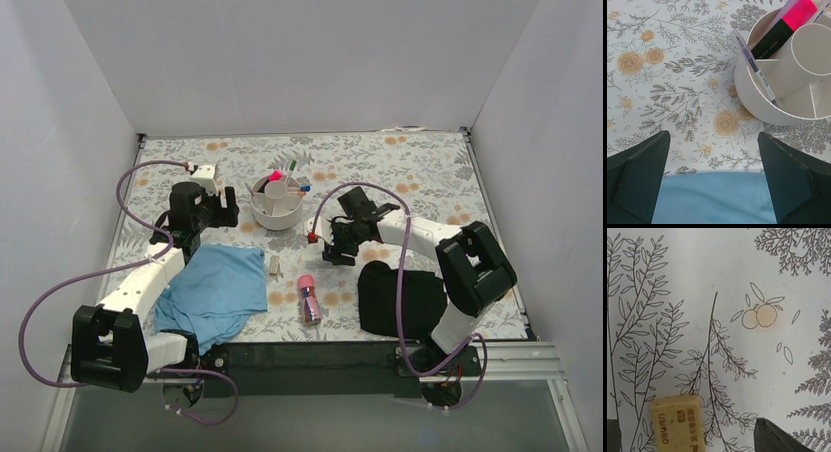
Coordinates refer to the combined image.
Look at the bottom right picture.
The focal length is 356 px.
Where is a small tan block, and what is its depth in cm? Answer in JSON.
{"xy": [675, 433], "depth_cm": 15.7}
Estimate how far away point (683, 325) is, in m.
0.16
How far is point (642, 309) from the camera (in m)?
0.15
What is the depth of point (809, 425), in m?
0.18
